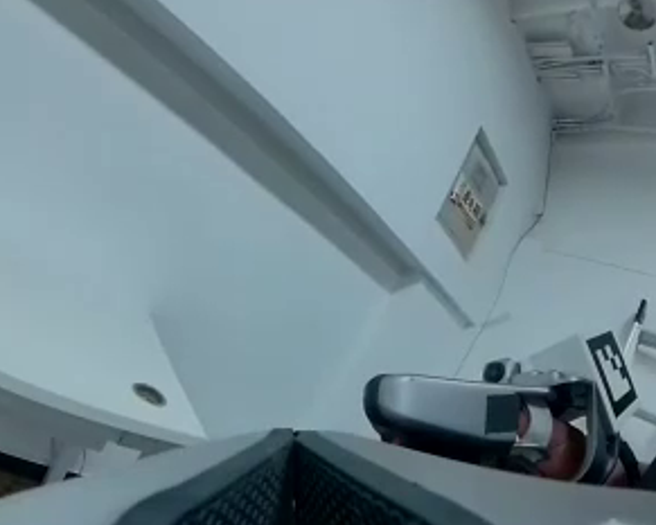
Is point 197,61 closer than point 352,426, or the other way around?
point 197,61

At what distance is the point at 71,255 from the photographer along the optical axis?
0.772m

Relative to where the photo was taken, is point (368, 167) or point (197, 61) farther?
point (368, 167)

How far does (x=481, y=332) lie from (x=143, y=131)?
196.9 cm

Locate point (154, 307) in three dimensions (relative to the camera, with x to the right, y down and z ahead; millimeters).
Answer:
(-526, 139, 950)

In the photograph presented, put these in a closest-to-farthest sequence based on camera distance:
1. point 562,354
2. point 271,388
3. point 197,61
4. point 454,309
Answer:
point 562,354 → point 197,61 → point 271,388 → point 454,309

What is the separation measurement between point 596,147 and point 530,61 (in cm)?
79.0

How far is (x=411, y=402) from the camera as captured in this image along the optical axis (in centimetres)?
16.0

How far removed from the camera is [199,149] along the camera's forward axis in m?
0.939

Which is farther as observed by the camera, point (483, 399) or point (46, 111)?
point (46, 111)

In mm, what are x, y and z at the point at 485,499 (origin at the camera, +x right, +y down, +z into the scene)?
(38, 54, 67)

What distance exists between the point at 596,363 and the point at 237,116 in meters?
1.043

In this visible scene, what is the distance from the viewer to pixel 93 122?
741 mm

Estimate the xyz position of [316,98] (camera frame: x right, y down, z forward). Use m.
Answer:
(-0.027, -0.500, 0.979)

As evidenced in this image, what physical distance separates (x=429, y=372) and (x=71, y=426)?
1771mm

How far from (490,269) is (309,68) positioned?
149.5 centimetres

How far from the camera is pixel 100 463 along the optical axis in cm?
92.7

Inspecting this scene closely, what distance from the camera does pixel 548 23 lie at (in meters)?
1.560

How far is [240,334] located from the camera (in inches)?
45.49

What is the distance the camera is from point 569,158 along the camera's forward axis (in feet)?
7.081

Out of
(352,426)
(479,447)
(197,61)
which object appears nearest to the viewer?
(479,447)

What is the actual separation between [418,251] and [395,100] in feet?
2.003

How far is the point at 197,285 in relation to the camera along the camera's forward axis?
1022 mm
